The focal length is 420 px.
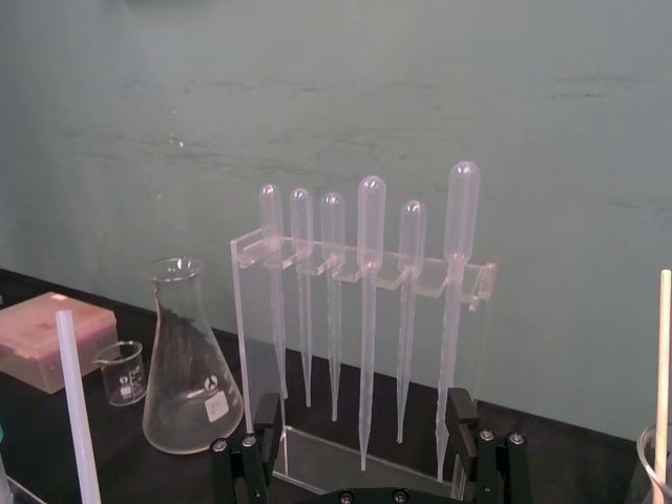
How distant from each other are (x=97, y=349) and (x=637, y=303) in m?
0.66

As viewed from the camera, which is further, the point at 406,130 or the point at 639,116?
the point at 406,130

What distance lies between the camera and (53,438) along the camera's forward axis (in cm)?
35.5

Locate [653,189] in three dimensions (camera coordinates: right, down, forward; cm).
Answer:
(37.8, -8.4, 49.4)

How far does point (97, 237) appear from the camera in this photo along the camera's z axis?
1018 mm

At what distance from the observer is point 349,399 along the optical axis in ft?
1.33

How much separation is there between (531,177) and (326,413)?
0.40 meters

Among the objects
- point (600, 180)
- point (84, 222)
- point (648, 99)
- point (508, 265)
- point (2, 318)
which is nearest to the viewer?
point (2, 318)

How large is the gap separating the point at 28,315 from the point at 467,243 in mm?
471

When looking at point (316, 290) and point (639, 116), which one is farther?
point (316, 290)

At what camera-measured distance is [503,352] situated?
25.32 inches

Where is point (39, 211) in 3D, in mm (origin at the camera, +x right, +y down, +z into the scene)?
(-805, -126, 1096)

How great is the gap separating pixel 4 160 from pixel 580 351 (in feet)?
4.56

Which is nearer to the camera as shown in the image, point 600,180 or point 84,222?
point 600,180

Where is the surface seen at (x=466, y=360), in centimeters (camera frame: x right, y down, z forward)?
(20.0, 16.2, 65.4)

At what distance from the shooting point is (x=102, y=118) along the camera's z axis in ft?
2.87

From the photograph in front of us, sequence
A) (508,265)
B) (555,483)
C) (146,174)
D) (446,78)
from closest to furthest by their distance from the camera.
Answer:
1. (555,483)
2. (446,78)
3. (508,265)
4. (146,174)

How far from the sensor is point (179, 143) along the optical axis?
2.639 feet

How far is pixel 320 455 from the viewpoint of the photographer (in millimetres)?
333

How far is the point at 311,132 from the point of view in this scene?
2.207ft

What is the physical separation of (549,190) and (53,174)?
1.10 m

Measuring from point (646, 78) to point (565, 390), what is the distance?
0.43 meters

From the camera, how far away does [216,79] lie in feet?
2.36
